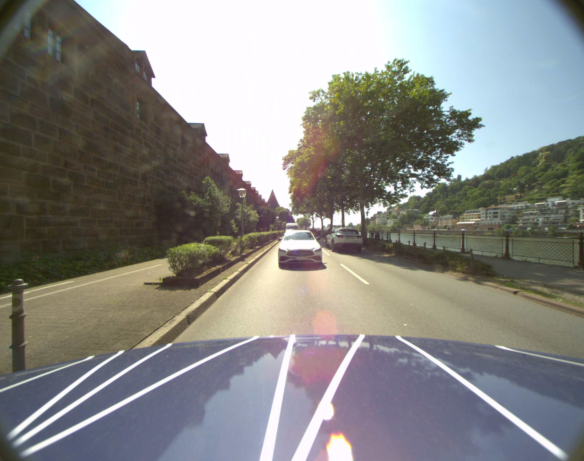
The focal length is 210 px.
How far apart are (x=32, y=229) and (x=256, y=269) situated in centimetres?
680

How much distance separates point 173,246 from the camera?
35.4ft

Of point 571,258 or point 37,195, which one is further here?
point 571,258

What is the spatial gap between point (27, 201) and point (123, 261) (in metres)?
2.91

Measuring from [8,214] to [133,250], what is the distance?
4.50 meters

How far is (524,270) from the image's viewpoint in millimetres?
7798

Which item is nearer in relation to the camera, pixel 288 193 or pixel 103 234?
pixel 103 234

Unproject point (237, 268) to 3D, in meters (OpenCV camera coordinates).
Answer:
(-2.07, 1.32, 7.67)

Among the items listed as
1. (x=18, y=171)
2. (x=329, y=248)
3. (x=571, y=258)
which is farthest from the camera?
(x=329, y=248)

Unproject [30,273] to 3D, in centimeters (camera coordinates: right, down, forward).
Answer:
(-644, 100, 504)

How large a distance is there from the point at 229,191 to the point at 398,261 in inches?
818

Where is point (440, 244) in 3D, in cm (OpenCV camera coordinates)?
(1019, 82, 1418)

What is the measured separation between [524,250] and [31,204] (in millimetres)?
18076

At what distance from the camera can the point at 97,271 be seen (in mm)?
6545

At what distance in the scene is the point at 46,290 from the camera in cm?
503

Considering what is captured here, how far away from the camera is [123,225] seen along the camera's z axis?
9348mm

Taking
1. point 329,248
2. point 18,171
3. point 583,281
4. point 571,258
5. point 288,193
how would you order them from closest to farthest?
point 18,171 < point 583,281 < point 571,258 < point 329,248 < point 288,193

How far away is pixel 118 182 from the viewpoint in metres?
9.00

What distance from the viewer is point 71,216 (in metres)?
7.12

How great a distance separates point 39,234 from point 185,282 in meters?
5.27

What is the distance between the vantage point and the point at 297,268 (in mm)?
8466

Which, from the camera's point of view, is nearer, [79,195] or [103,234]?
[79,195]

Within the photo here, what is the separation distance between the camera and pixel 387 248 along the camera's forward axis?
12.9 metres
